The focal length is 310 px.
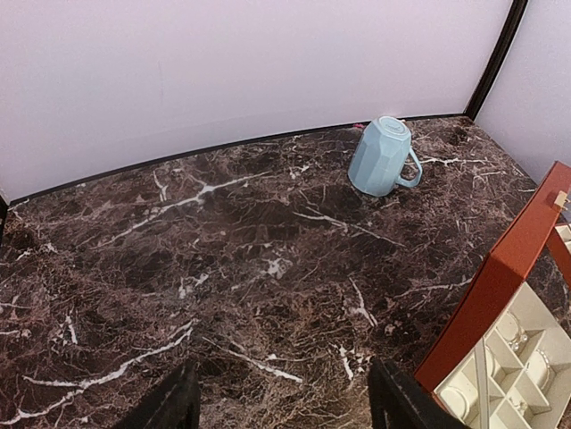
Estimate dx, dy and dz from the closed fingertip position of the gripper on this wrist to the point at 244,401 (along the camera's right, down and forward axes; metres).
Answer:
(-0.036, 0.134, 0.179)

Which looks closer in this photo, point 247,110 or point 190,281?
point 190,281

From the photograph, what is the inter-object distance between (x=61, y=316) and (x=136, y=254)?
13.0cm

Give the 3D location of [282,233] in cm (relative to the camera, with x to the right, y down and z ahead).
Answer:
(0.6, 2.4, 41.1)

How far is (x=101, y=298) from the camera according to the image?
0.321m

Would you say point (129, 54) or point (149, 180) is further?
point (149, 180)

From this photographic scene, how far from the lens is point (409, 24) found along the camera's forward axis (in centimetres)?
48.5

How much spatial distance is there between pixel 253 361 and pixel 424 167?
18.26 inches

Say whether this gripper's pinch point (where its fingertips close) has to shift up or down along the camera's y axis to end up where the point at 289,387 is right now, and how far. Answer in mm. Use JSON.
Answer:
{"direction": "down", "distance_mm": 124}

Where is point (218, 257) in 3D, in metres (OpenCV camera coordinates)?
(-0.075, 0.052, 0.377)

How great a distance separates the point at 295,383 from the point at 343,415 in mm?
62

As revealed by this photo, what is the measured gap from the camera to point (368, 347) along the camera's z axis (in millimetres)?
319

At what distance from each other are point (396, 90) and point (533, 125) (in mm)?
427

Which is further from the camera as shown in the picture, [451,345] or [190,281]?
[190,281]

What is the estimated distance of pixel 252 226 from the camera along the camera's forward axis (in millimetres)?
413

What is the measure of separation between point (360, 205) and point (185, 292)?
0.285 m

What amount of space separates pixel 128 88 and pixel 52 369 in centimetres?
38.8

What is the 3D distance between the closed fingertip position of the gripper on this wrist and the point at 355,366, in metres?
0.254

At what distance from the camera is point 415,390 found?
0.219 ft

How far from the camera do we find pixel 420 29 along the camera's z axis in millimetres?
501

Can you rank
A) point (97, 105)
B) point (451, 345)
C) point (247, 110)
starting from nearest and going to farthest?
point (451, 345) < point (97, 105) < point (247, 110)

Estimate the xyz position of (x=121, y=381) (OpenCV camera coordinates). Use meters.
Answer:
(-0.166, 0.175, 0.264)

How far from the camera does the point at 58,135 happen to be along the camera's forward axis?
381mm

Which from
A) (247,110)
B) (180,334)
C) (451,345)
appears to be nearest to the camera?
(451,345)

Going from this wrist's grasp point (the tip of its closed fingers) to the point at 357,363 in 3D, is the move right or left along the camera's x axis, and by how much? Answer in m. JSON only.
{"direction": "right", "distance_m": 0.086}

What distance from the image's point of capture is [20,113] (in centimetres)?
32.3

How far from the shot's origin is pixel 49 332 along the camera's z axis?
0.279m
